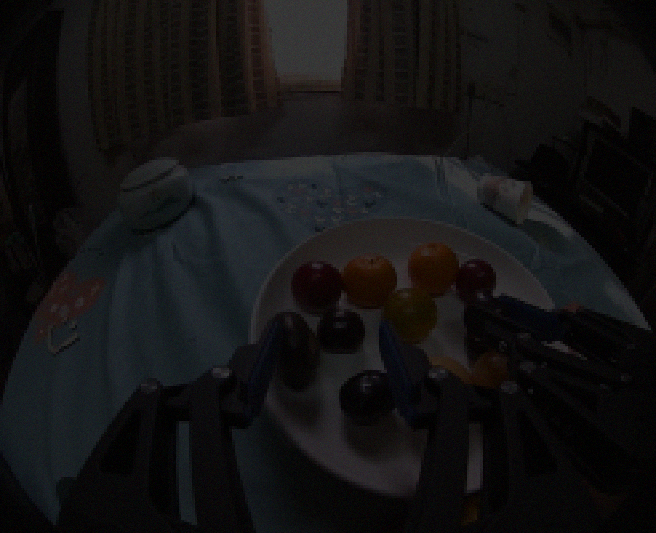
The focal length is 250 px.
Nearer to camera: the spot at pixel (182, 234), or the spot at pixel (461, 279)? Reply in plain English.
I'd say the spot at pixel (461, 279).
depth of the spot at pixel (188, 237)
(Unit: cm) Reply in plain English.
29.5 centimeters, roughly.
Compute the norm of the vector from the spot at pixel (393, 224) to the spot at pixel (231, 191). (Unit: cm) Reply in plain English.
Estimated: 26.8 centimeters.
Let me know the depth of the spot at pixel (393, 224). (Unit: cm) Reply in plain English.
26.3 centimeters or so.
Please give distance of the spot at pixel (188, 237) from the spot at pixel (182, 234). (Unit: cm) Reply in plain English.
About 1.8 centimeters apart.
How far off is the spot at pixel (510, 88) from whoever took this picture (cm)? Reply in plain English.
Roughly 73.1 centimeters.
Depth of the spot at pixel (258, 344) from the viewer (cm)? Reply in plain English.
Somewhere near 9.8 centimeters.
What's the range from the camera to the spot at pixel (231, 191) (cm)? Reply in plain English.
That's 38.2 centimeters.
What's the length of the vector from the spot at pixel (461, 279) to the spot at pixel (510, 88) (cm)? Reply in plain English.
roughly 122.0 centimeters
